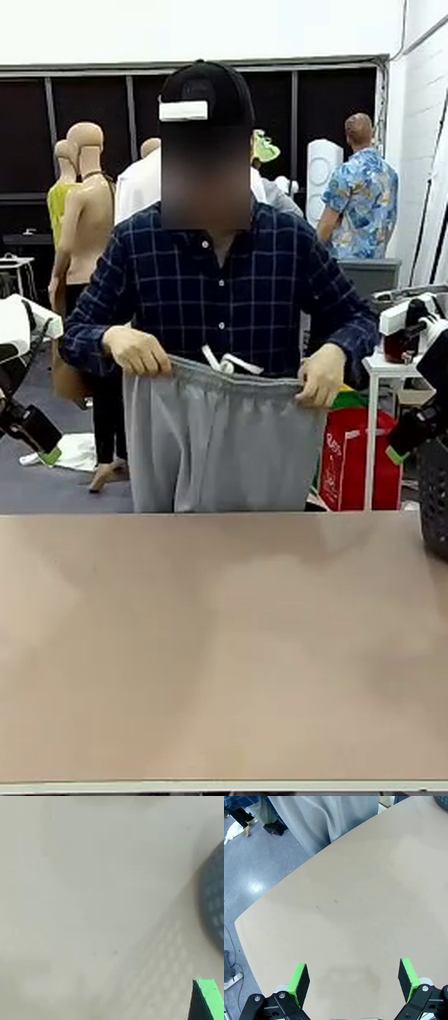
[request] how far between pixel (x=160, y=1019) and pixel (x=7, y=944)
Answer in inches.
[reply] Roughly 8.3 inches
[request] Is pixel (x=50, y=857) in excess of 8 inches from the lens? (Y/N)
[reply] Y
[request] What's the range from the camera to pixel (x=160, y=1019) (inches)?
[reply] Roughly 18.5 inches
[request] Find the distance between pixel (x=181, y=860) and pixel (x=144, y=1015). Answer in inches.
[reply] Roughly 8.4 inches
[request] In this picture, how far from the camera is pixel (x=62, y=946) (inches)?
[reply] Roughly 17.8 inches
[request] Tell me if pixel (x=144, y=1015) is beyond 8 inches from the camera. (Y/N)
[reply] Y
